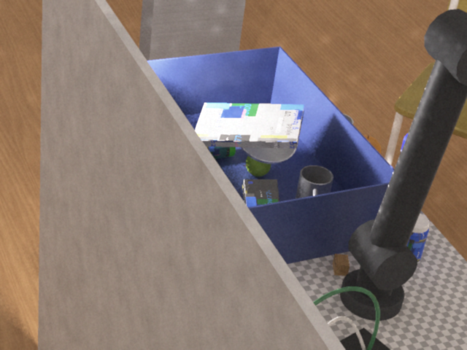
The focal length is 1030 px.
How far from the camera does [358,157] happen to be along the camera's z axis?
2.327 metres

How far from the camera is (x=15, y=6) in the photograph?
4.786m

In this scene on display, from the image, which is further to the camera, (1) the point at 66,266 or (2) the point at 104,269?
(1) the point at 66,266

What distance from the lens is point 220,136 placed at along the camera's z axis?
229.5 cm

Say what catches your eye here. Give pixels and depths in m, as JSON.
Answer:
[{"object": "book", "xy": [250, 125], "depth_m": 2.326}]

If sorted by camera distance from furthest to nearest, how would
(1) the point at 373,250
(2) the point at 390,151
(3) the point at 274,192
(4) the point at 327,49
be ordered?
(4) the point at 327,49, (2) the point at 390,151, (3) the point at 274,192, (1) the point at 373,250

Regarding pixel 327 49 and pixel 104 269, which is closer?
pixel 104 269

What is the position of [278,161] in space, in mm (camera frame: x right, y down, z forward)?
(102, -31, 2337)

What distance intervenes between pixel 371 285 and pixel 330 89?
2.537m

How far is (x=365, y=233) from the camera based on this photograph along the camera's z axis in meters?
2.025

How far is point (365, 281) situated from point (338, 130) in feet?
1.542

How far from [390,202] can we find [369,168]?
1.150 ft

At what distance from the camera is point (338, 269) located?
7.057 feet

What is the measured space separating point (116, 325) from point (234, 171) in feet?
1.575

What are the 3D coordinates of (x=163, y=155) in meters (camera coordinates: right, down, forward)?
(-0.118, -0.033, 1.742)

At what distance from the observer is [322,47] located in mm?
4814

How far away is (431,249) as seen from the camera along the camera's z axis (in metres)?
2.274

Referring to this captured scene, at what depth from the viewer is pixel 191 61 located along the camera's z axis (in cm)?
251.5
